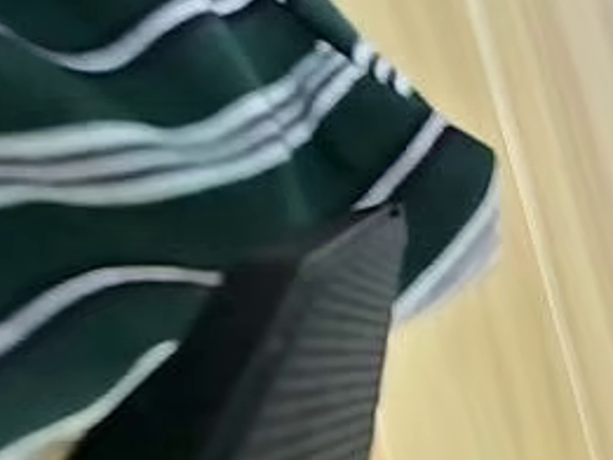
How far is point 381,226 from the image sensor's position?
0.299 ft

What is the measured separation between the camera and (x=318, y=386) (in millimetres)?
78

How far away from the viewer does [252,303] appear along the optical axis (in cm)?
7.6

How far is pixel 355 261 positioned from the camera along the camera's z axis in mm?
85

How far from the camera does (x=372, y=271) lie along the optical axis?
0.090 metres

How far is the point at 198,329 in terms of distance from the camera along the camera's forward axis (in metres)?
0.075

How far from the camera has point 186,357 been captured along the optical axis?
0.239ft
